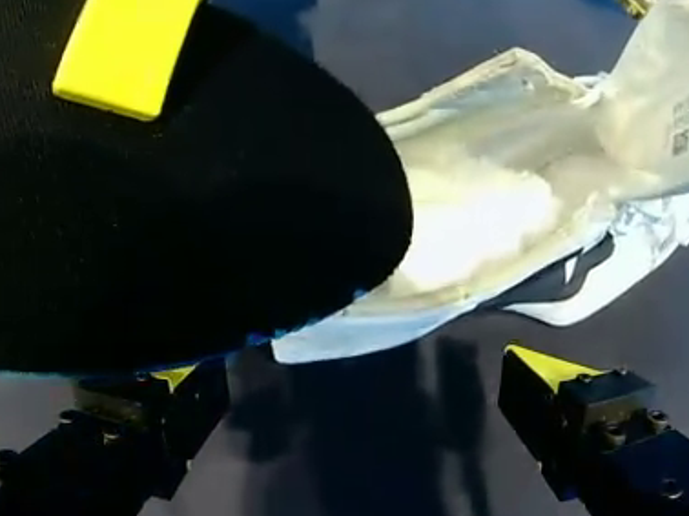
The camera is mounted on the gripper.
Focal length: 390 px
Query: Find the depth of the spot at pixel (338, 372).
a) 283 mm
b) 410 mm
c) 595 mm
d) 195 mm
Result: d
Query: Give an estimate of the distance between the spot at pixel (454, 294) and the spot at pixel (338, 372).
a) 1040 mm
b) 99 mm
c) 217 mm
d) 475 mm
Result: b
Query: What is the Euclidean distance between the spot at pixel (607, 163) and the spot at pixel (545, 369)?
a) 251 mm
b) 113 mm
c) 169 mm
Result: b
Query: Which of the spot at pixel (349, 241) or the spot at pixel (256, 495) is the shorter distance from the camera?
a) the spot at pixel (349, 241)
b) the spot at pixel (256, 495)
Result: a
Query: What's nearer the camera in this picture, the spot at pixel (607, 163) or the spot at pixel (494, 316)?
a) the spot at pixel (607, 163)
b) the spot at pixel (494, 316)
Result: a
Query: hey which is further back, the spot at pixel (545, 369) or the spot at pixel (454, 294)
a) the spot at pixel (545, 369)
b) the spot at pixel (454, 294)
Result: b
